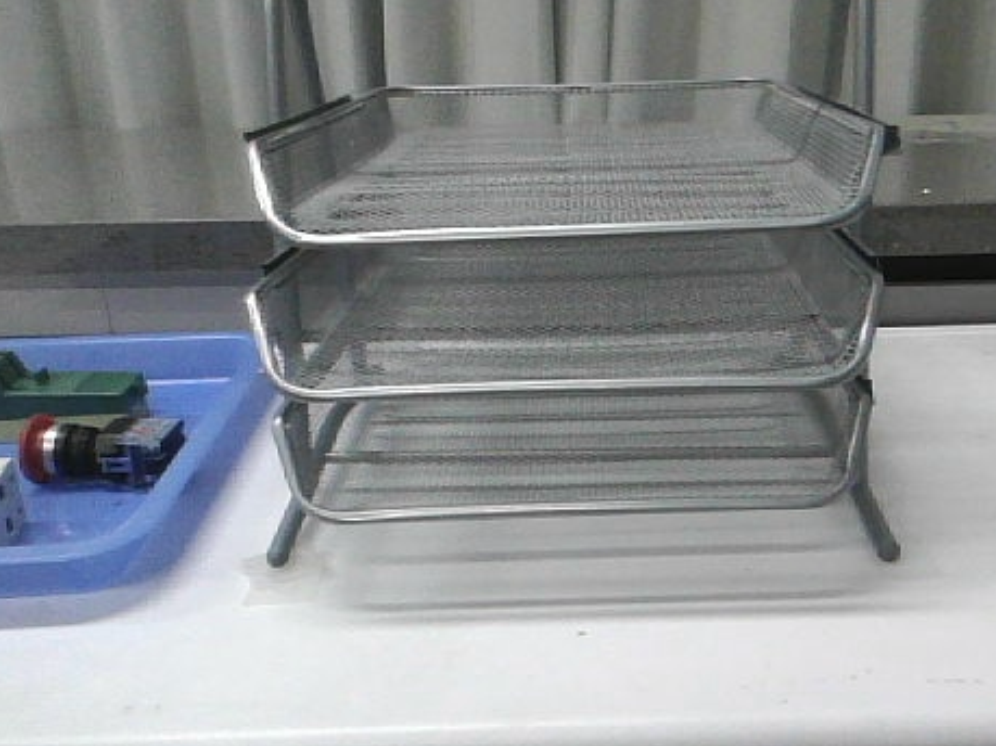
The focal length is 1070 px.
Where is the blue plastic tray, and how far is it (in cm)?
(83, 541), 53.7 cm
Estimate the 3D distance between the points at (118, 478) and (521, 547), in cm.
22.9
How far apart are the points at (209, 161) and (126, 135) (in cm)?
10.5
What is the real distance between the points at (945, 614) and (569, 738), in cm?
17.4
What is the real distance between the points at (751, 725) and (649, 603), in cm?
9.3
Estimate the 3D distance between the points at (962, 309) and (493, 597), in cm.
51.9
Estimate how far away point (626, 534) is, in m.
0.53
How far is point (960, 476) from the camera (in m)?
0.59
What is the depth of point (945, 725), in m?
0.39
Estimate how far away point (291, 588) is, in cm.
48.3
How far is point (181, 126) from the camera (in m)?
1.40
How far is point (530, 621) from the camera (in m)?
0.46
